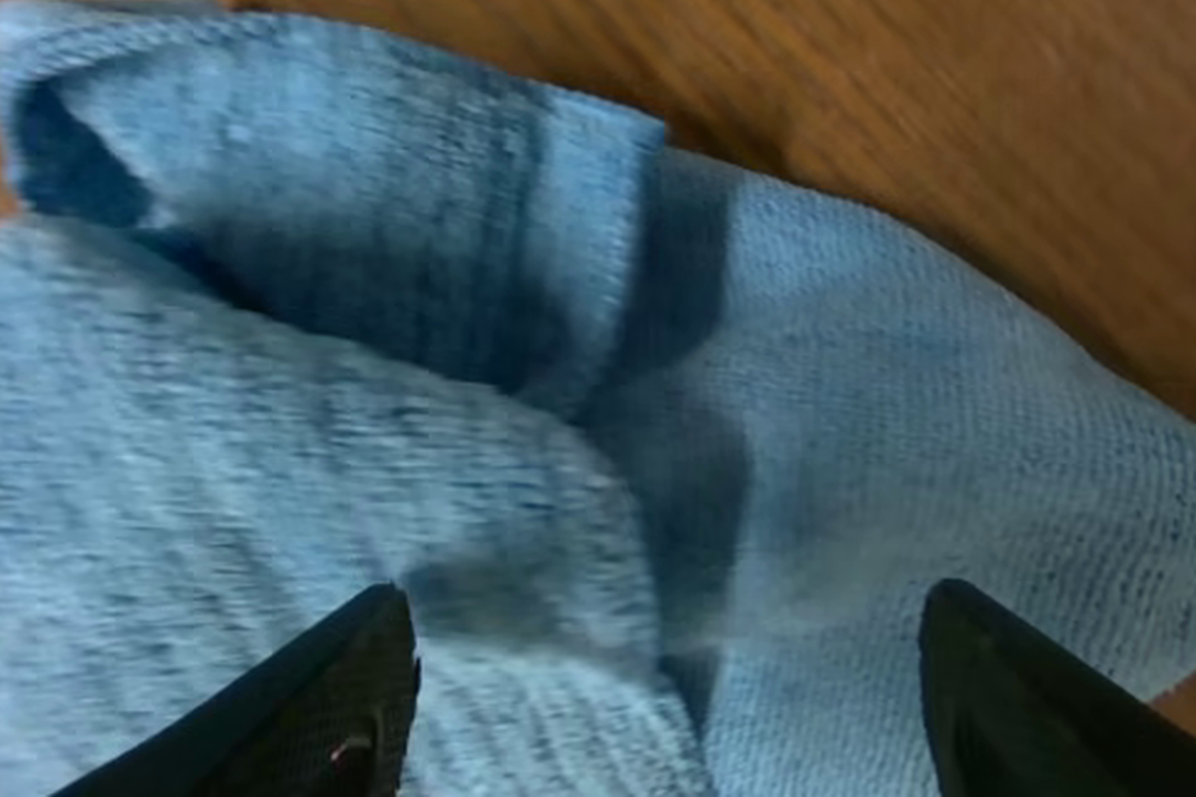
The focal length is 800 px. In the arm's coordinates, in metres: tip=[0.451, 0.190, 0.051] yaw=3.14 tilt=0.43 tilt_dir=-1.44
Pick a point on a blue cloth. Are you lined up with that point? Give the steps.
Blue cloth: at (415, 256)
Going straight down, the gripper lands at: (673, 552)
Offset right in the picture ≈ -0.040 m
Offset up in the picture ≈ 0.050 m
Picture right, in the arm's axes = (cos(yaw), sin(yaw)) = (cos(3.14), sin(3.14)) = (-1.000, 0.002)
Picture up, in the arm's axes = (-sin(yaw), cos(yaw)) = (-0.002, -1.000)
Move = offset right × picture right + offset up × picture up = -0.040 × (-1.000, 0.002) + 0.050 × (-0.002, -1.000) = (0.040, -0.050) m
Target = tip + move = (0.451, 0.190) + (0.040, -0.050) = (0.491, 0.140) m
Length of the move = √(0.040² + (-0.050)²) = 0.064 m
Lined up (within 0.02 m)? 0.064 ≥ 0.02, so no
